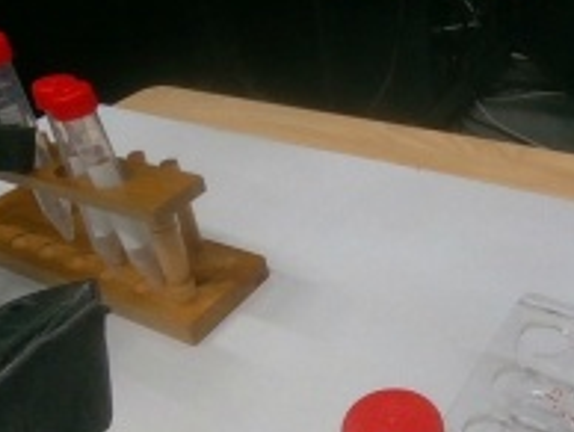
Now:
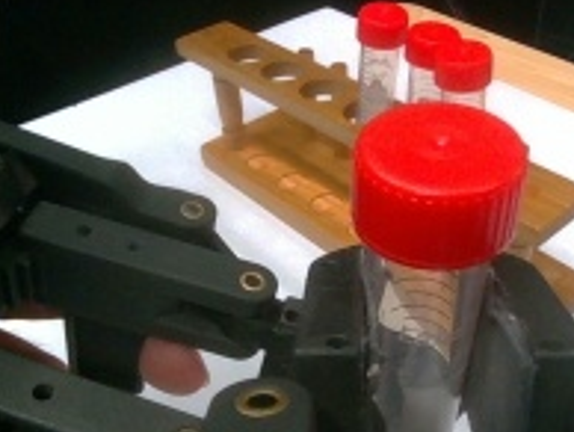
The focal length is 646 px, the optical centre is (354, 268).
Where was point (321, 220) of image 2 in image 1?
[46, 265]
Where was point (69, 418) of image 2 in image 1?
out of view
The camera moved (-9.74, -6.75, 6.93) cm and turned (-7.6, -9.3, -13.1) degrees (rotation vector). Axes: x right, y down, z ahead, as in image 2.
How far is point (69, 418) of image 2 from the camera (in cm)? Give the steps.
Match in image 1: out of view, so can't triangulate
Depth by eye ≈ 9.7 cm
